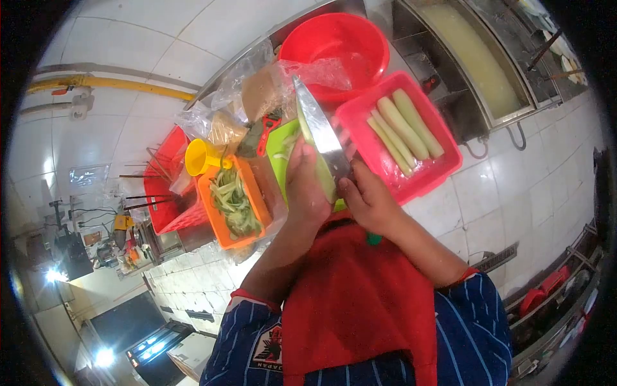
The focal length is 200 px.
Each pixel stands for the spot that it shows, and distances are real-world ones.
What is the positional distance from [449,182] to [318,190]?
1.31 m

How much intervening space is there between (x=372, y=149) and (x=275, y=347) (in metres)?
0.52

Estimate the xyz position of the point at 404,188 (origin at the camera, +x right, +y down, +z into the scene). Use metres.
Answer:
(0.264, -0.035, 0.505)

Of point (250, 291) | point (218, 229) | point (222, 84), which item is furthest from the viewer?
point (218, 229)

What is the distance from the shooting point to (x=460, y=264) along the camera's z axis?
0.900ft

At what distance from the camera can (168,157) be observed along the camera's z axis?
0.92m

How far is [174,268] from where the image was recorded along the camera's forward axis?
2841 millimetres

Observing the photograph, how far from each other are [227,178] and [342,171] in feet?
1.56

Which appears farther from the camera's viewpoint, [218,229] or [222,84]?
[218,229]

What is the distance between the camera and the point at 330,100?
1.822 ft

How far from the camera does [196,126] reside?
1.907 ft

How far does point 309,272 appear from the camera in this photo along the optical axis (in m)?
0.31

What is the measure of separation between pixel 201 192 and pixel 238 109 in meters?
0.35

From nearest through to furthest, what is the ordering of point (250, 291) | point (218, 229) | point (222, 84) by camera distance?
1. point (250, 291)
2. point (222, 84)
3. point (218, 229)

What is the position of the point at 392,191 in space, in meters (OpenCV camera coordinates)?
(0.237, -0.026, 0.527)

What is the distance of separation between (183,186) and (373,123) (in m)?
0.95

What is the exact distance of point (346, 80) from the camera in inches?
20.62

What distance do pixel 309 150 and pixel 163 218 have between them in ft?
4.08

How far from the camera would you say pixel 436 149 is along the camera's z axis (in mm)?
447

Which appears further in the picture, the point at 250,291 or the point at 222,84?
the point at 222,84

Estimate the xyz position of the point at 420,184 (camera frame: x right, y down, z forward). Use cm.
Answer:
(29.7, -4.4, 46.8)

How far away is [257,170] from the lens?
0.69 meters
